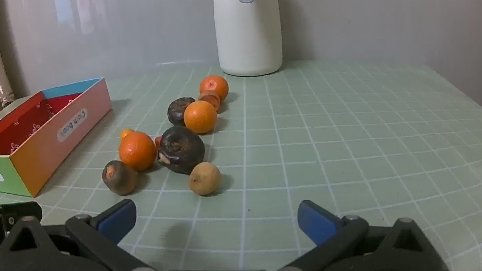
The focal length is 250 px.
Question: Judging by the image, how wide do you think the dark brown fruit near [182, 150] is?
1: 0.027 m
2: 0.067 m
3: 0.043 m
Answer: 3

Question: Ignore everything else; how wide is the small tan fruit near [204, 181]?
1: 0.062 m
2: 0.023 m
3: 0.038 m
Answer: 2

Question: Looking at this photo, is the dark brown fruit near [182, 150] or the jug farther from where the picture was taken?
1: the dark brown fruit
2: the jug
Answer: 2

